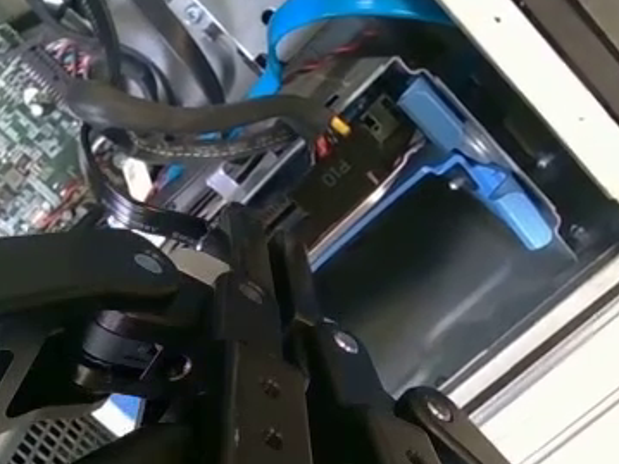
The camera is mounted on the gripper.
**Please estimate how far the disk near <442, 276> lies from the point at <576, 33>.**
Roughly 9.3 cm.

**Roughly how far is the point at <568, 290> from the point at <54, 297> in the actual scene?**
Roughly 12.1 cm.

**Find the distance between the disk near <442, 276> and the camera.**
Roughly 22.3 cm.

**Estimate the distance from the camera to the point at <576, 33>.**
Roughly 14.8 cm.

